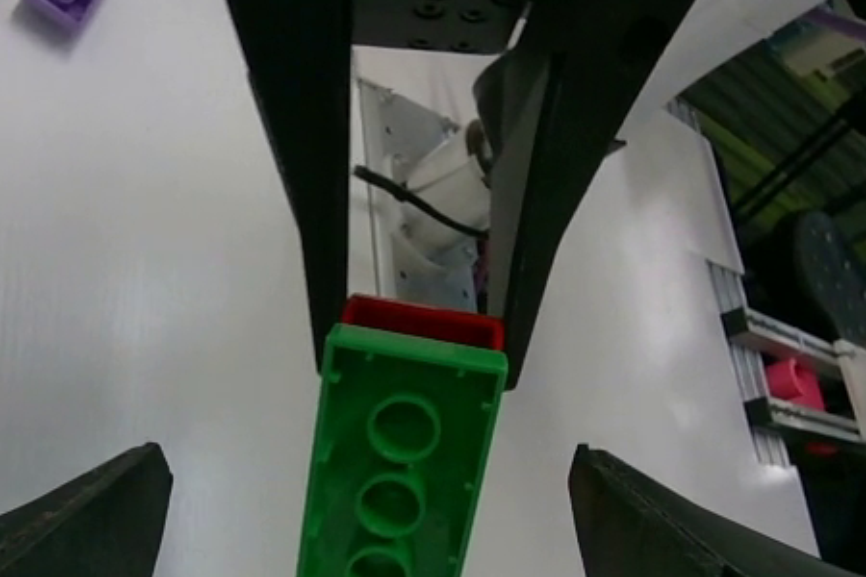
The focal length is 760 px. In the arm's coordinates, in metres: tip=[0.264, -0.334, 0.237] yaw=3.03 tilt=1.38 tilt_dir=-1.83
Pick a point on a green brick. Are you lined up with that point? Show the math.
Green brick: at (407, 402)
Spot straight below the gripper: (365, 468)
Offset right in the picture ≈ -0.004 m
Offset up in the picture ≈ 0.007 m
Picture right, in the arm's axes = (cos(yaw), sin(yaw)) = (cos(3.03), sin(3.03)) = (-0.994, 0.111)
Picture up, in the arm's axes = (-sin(yaw), cos(yaw)) = (-0.111, -0.994)
Move = offset right × picture right + offset up × picture up = -0.004 × (-0.994, 0.111) + 0.007 × (-0.111, -0.994) = (0.003, -0.007) m
Goal = tip + move = (0.264, -0.334) + (0.003, -0.007) = (0.267, -0.341) m
Length of the move = √(0.003² + (-0.007)²) = 0.008 m
Lined up (within 0.02 m)? 0.008 < 0.02, so yes
